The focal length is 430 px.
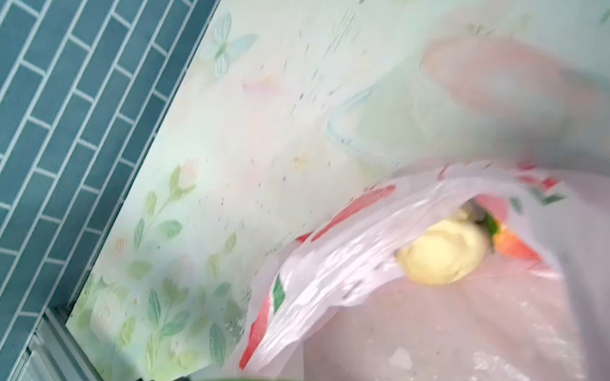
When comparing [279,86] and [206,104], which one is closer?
[279,86]

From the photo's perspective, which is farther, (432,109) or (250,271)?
(250,271)

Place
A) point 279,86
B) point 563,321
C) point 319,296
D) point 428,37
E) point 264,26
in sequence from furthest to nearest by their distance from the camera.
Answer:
point 264,26
point 279,86
point 428,37
point 563,321
point 319,296

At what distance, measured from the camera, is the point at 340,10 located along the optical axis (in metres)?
0.571

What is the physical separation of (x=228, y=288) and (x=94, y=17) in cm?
42.1

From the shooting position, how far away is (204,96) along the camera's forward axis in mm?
657

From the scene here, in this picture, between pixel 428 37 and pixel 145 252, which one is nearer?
pixel 428 37

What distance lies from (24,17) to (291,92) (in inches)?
14.58

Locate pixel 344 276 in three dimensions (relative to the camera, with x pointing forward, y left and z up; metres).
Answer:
(0.241, -0.020, -0.043)

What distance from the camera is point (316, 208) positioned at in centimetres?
50.6

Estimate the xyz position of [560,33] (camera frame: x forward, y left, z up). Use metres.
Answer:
(0.429, -0.235, 0.138)

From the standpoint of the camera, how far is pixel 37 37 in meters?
0.554

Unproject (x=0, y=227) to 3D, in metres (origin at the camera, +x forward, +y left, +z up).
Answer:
(0.602, 0.452, -0.052)

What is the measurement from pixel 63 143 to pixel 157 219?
0.610 ft

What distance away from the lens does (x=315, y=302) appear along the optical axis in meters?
0.245

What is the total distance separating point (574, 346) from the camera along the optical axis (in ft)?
1.182

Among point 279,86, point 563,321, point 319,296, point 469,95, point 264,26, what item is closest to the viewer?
point 319,296

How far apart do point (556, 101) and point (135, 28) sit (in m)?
0.578

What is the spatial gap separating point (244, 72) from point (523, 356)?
46.2cm

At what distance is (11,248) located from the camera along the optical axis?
62.6 cm

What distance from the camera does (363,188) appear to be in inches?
19.05

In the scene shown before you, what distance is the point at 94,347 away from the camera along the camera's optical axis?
62.3 centimetres

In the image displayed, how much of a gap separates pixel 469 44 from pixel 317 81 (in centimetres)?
17.8
